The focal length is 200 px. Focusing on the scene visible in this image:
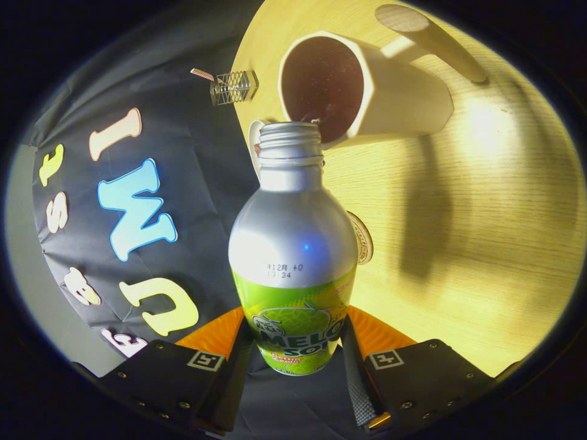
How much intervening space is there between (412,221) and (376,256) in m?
0.10

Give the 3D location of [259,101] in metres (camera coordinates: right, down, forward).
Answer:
(-0.086, -0.340, 0.411)

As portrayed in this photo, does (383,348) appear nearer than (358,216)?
Yes

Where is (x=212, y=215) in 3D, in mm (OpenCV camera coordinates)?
(-280, -20, 654)

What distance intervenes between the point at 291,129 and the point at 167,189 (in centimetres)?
69.4

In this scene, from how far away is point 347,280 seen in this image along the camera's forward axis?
87 mm

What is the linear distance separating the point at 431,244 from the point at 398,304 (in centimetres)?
13.4

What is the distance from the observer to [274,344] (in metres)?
0.10

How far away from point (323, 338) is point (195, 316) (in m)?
0.76

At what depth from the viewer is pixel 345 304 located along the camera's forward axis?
0.313 ft

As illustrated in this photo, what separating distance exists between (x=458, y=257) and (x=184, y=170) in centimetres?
76.4

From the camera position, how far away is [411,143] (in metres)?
0.15

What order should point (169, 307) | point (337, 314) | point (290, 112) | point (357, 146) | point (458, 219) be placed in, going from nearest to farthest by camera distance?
1. point (337, 314)
2. point (290, 112)
3. point (458, 219)
4. point (357, 146)
5. point (169, 307)

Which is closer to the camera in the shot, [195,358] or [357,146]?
[195,358]

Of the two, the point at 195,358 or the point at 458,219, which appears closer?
the point at 195,358

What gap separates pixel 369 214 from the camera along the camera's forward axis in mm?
252

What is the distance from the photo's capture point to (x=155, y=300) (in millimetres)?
585

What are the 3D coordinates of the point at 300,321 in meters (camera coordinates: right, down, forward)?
(0.003, 0.056, 0.085)

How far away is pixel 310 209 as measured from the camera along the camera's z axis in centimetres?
7.9

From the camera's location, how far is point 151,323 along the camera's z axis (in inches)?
22.45

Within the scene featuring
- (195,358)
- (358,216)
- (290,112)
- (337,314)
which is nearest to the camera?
(195,358)

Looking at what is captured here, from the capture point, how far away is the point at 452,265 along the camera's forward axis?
0.15 metres

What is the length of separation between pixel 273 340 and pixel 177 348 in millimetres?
55
